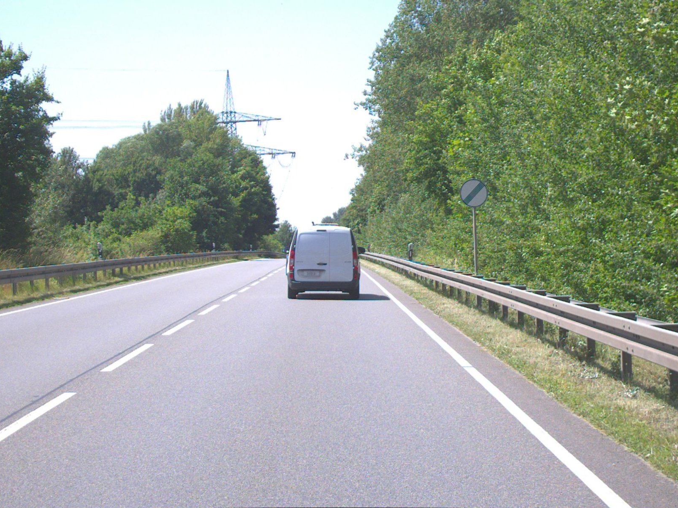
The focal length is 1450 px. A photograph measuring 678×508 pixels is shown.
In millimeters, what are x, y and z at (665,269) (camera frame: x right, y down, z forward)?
(4087, 188, 18162)

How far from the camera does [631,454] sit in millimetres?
10188

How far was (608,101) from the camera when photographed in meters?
25.6

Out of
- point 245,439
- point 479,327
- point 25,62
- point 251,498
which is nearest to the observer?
point 251,498

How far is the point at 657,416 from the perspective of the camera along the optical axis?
38.3 ft

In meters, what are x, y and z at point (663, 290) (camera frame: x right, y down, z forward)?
(4.56, 0.50, 20.38)

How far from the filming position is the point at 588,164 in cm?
2511

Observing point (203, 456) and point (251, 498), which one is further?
point (203, 456)

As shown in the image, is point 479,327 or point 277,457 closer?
point 277,457

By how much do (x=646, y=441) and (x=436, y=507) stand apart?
2.89 m

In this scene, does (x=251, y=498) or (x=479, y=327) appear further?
(x=479, y=327)

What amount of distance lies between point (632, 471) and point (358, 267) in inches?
959

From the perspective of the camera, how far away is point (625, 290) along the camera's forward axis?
23679 mm

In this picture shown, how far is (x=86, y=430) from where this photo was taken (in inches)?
436

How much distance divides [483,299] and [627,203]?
4926 mm

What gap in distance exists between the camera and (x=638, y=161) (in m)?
21.3

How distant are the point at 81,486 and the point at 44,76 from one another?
44.8 meters

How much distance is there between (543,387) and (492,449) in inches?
171

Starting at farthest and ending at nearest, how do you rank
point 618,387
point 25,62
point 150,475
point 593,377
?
point 25,62
point 593,377
point 618,387
point 150,475

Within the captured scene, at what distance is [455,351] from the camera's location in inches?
746

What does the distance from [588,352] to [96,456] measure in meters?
8.23

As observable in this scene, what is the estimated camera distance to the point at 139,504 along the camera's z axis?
26.7 feet

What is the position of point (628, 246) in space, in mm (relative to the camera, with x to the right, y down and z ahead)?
(4323, -118, 21728)
